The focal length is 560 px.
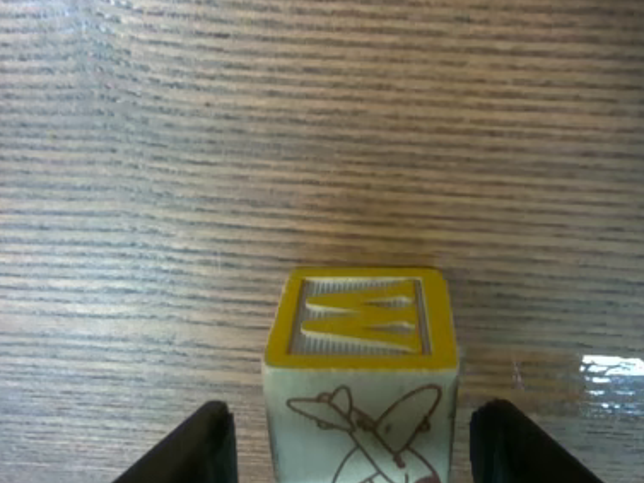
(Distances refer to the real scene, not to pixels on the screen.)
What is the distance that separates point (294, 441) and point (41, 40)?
0.077m

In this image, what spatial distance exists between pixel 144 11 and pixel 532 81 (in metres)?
0.064

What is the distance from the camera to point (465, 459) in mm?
130

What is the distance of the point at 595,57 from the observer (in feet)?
0.282

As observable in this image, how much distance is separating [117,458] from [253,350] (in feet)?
0.166

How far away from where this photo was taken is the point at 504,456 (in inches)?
3.11

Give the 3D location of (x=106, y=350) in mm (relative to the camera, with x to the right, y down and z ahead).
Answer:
(-46, 24, 124)

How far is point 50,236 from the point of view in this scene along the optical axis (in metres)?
0.112

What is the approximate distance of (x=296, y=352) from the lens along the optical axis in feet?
0.284

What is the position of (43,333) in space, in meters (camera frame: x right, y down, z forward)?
(-0.059, 0.020, 0.123)

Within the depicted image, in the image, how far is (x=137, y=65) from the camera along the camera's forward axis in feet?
0.310

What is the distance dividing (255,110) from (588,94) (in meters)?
0.056

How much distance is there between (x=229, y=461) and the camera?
95 mm

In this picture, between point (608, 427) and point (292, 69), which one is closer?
point (292, 69)

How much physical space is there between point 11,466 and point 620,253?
151 millimetres

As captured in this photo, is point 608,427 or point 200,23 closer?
point 200,23

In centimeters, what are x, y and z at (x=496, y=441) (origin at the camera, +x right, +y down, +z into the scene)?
(2.7, 3.0, 8.3)

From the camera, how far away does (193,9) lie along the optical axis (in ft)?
0.293

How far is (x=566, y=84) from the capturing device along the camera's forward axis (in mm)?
88

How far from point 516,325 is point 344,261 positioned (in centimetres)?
3.8

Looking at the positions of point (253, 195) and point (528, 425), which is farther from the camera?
point (253, 195)
